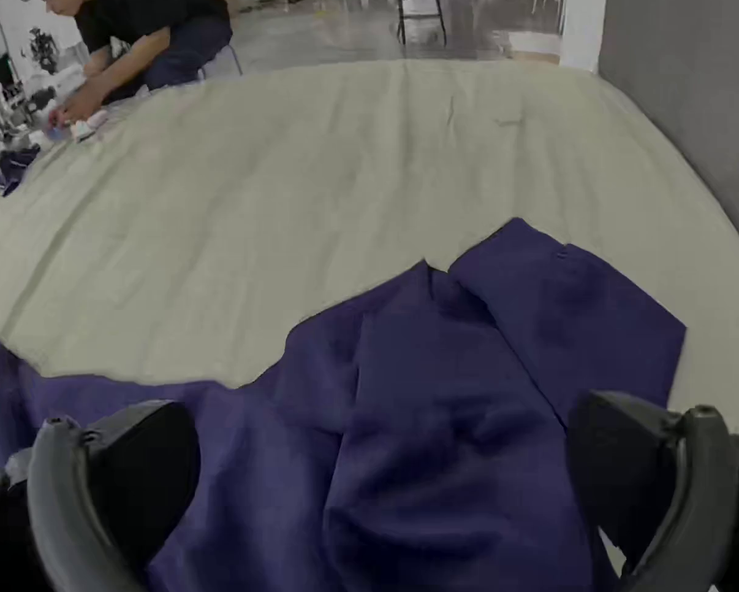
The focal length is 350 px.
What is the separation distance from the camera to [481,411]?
0.606ft

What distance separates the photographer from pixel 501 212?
0.304 meters

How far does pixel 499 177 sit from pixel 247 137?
35.4 centimetres

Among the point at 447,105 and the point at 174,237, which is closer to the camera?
the point at 174,237

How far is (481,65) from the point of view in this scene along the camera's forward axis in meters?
0.566

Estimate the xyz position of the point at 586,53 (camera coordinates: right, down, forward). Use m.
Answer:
(0.627, -0.664, 0.693)

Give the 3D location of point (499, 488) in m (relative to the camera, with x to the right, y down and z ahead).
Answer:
(0.068, 0.107, 0.165)

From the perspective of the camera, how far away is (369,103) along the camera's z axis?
0.476 m

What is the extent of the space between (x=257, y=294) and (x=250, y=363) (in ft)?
0.201

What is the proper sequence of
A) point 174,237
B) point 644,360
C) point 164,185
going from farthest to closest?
point 164,185
point 174,237
point 644,360

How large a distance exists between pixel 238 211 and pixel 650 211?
44.3cm

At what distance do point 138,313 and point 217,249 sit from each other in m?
0.098

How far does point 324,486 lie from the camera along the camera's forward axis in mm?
174

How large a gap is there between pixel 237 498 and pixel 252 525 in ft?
0.059

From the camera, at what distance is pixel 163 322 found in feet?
0.882

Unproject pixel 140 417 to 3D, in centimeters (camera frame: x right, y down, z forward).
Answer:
(-6.1, 3.5, 7.9)

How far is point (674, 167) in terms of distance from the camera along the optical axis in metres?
0.320

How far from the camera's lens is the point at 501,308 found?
218 millimetres

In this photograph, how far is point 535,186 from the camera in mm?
321

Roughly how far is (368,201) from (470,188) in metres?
0.105

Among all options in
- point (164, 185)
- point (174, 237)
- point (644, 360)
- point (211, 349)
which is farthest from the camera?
point (164, 185)

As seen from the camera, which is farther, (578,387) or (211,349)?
(211,349)

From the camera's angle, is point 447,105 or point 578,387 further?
point 447,105
